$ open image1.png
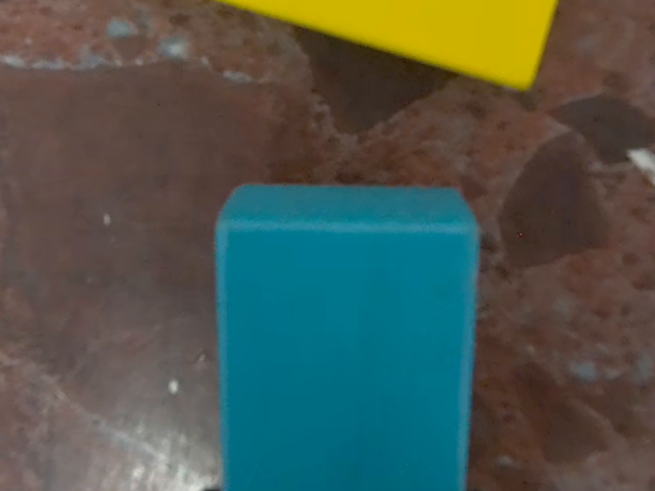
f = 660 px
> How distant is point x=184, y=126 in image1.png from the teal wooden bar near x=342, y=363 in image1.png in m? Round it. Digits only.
0.04
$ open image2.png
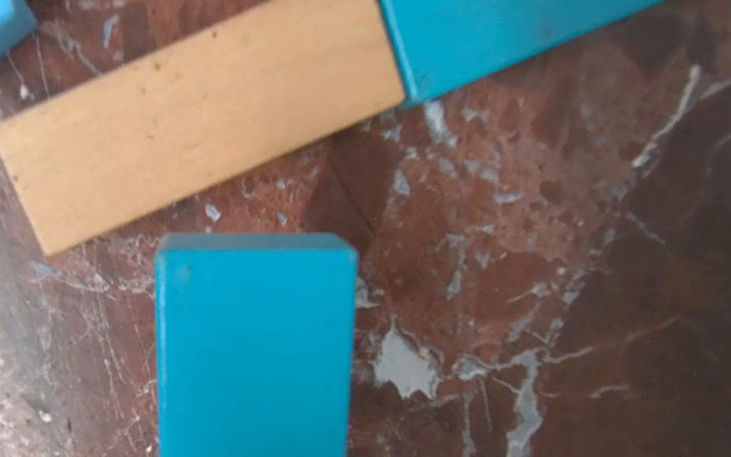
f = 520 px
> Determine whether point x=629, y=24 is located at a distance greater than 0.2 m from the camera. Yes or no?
no
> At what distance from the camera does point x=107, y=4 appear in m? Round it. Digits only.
0.12
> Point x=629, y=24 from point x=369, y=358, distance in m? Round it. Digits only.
0.10
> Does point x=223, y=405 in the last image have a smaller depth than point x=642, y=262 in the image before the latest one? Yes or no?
yes
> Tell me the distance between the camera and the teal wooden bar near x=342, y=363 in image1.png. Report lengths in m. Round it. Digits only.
0.08
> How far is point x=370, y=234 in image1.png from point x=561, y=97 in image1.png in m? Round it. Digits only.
0.03
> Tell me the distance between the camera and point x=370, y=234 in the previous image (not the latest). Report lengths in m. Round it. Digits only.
0.07
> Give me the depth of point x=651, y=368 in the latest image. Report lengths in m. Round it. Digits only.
0.17
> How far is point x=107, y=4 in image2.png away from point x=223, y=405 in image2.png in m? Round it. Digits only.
0.10
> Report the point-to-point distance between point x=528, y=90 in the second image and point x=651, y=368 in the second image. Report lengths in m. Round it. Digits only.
0.08
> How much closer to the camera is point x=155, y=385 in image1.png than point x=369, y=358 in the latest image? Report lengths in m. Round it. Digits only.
0.04
